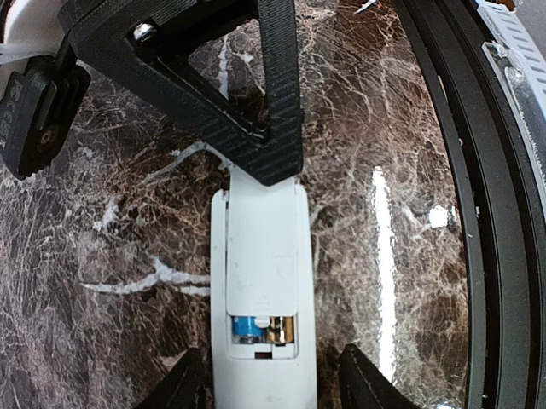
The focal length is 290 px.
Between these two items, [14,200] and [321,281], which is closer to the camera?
[321,281]

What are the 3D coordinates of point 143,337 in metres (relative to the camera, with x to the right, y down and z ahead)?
(-0.054, 0.058, 0.113)

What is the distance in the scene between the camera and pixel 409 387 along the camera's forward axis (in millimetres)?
94

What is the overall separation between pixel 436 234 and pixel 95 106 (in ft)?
0.669

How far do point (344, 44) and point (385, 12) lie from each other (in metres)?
0.052

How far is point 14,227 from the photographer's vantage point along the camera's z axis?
13.9cm

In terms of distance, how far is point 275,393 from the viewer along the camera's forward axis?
82 millimetres

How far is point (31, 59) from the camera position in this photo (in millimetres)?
80

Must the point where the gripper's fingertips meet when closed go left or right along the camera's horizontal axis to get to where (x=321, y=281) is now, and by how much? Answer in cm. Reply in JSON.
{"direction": "right", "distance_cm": 2.0}

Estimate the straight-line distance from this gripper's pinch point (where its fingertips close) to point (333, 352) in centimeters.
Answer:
2.7

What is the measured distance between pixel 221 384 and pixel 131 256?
7.2 cm

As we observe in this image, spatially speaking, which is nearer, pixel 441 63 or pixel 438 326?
pixel 438 326

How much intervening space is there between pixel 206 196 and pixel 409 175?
93 millimetres

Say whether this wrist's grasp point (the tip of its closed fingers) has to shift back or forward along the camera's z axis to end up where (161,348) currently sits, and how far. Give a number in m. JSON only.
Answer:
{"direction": "forward", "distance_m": 0.018}

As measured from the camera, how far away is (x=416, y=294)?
106mm

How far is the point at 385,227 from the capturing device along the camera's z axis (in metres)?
0.117

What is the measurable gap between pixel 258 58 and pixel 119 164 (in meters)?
0.097

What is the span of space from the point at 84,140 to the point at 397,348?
0.197 meters

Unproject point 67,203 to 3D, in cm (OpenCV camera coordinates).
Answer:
(-11.1, -0.1, 13.9)

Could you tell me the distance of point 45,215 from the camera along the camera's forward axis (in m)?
0.138

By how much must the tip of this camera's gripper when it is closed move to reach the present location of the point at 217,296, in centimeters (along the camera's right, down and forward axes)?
(-1.9, -2.3, 0.3)

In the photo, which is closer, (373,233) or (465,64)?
(373,233)

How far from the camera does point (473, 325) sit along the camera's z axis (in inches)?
3.86

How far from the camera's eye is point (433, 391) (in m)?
0.092

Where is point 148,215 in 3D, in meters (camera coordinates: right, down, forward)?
(-0.055, 0.004, 0.130)
